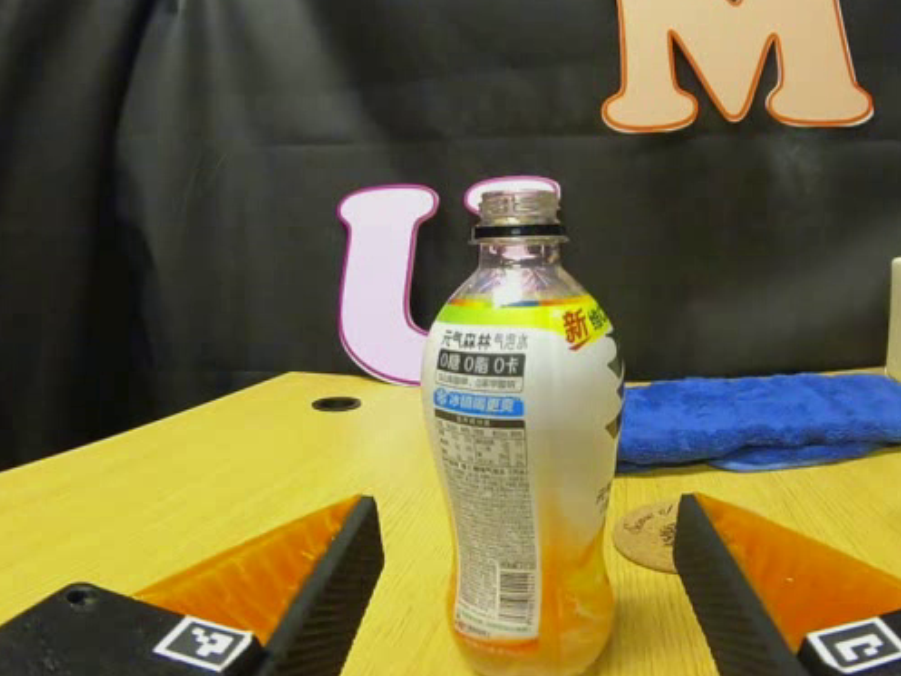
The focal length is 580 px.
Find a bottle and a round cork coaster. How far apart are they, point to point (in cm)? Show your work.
Bottle: at (523, 361), depth: about 13.8 cm
Round cork coaster: at (644, 533), depth: about 27.4 cm
Gap in the image plane: about 15.3 cm
Depth gap = 27.4 - 13.8 = 13.6 cm
Distance = sqrt(gap in the image plane^2 + depth gap^2) = sqrt(15.3^2 + 13.6^2) = 20.5 cm
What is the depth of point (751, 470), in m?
0.355
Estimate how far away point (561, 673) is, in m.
0.150
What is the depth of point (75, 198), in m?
0.576
